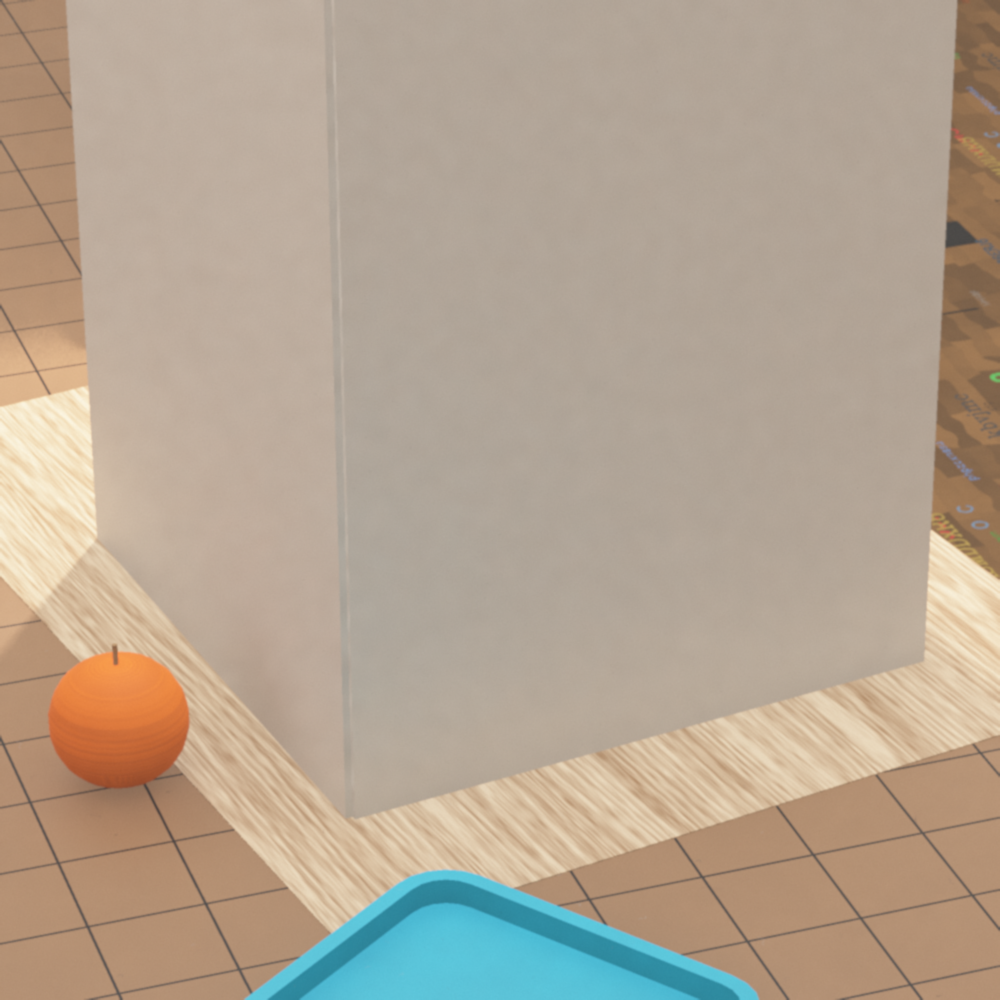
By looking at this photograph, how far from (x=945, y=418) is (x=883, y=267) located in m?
1.807

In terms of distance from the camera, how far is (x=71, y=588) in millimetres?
2088

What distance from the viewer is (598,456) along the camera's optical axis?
187.8cm

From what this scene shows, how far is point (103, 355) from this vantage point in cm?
206.1

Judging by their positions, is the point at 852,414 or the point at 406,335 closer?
the point at 406,335

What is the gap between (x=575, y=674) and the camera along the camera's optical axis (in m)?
1.926

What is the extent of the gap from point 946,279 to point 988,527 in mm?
479

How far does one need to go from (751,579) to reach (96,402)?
354 mm

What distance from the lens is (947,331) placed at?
3851 mm

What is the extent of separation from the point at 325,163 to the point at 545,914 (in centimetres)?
33.4

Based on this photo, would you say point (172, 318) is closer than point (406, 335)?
No

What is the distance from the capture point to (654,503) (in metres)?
1.904

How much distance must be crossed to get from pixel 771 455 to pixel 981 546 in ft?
5.246

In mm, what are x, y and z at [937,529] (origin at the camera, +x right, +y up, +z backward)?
(364, -25, -3524)

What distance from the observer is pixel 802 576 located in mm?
1964

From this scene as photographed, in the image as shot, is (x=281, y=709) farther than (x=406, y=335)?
Yes

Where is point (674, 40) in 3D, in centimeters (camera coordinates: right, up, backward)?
(7.4, 19.6, -180.0)

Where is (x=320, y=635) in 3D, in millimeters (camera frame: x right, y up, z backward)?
(-80, -60, -1880)

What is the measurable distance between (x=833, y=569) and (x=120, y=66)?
1.326ft

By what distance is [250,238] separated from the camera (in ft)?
6.064

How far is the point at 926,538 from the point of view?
1.989 m
